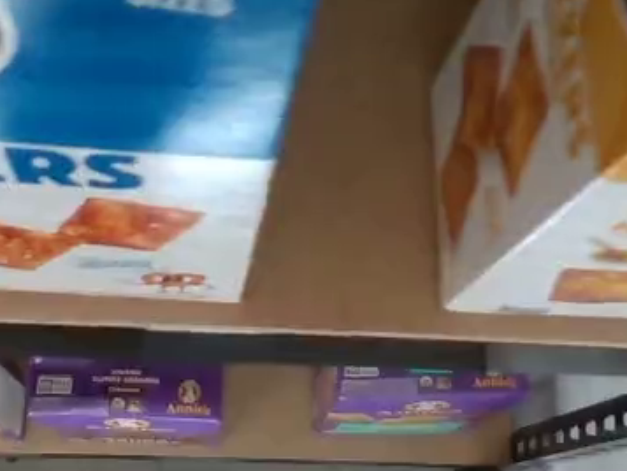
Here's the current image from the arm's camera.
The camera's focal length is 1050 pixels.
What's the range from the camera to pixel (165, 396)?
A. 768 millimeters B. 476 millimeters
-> A
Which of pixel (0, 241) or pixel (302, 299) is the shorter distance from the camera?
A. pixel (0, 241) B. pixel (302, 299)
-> A
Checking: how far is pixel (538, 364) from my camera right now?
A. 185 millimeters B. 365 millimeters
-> B
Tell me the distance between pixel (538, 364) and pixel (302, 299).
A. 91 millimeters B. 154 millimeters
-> A
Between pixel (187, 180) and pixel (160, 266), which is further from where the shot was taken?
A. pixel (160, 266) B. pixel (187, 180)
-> A
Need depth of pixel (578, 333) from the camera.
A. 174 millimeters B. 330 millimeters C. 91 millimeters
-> B
